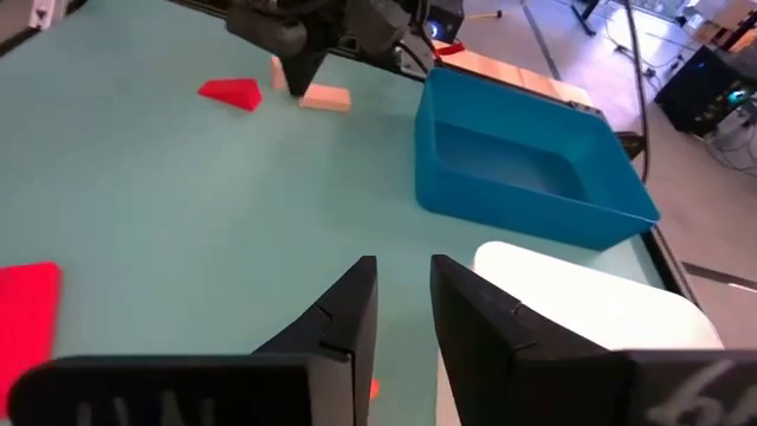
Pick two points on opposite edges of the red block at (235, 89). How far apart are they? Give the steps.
True size ≈ 6.1 cm
Opposite edges: (207, 80), (260, 98)
Apparent size = √((260 − 207)² + (98 − 80)²) = 56 px
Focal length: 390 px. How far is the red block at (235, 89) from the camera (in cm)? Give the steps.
Depth = focal length × true size / apparent size = 390 × 6.1 / 56 = 42.5 cm
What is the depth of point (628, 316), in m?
0.317
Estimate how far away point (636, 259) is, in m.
0.436
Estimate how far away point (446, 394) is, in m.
0.261
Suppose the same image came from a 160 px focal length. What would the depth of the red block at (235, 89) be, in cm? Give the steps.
Depth = focal length × true size / apparent size = 160 × 6.1 / 56 = 17.4 cm
